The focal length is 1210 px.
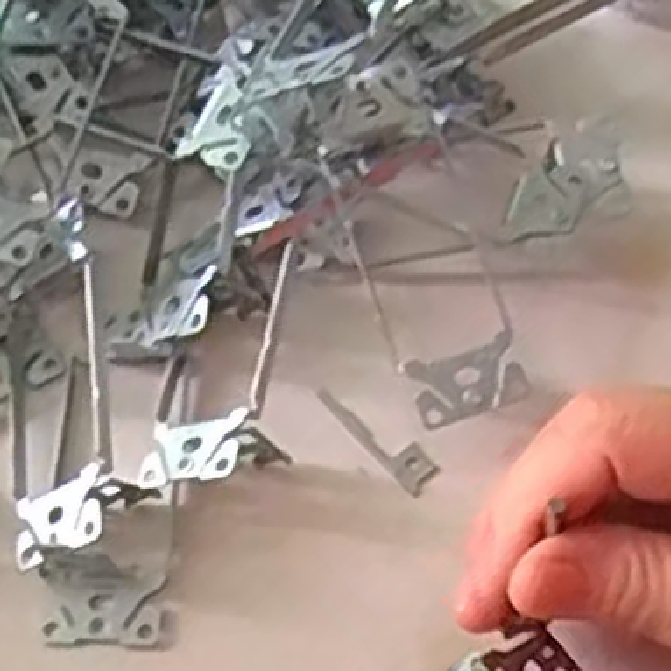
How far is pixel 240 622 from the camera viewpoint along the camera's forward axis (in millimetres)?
325

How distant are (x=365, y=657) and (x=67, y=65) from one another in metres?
0.20

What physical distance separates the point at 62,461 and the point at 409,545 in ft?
0.33

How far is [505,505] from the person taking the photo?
276 mm

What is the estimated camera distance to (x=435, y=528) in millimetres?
338

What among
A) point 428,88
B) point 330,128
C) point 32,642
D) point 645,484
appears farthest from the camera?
point 428,88

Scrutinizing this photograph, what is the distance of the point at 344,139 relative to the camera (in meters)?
0.36

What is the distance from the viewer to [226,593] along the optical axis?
0.33 metres

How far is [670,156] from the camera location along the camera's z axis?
40.5 centimetres

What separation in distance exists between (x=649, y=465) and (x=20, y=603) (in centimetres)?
17.3

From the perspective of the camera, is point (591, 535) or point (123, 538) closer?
point (591, 535)

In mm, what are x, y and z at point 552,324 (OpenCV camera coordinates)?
(68, -3, 375)

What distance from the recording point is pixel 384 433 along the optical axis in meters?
0.35

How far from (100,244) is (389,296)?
3.60 inches

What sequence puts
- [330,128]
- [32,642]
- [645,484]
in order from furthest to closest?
[330,128], [32,642], [645,484]

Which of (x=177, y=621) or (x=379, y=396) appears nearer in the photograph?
(x=177, y=621)

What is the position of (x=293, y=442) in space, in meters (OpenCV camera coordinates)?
(-0.012, 0.031, 0.353)

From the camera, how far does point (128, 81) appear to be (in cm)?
41.2

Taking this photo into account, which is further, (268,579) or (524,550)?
(268,579)

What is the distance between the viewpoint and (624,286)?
38.3 centimetres

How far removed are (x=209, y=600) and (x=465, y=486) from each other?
0.08 meters

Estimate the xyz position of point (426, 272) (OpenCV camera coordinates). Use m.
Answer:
(0.029, -0.020, 0.380)

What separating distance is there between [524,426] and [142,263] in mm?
128
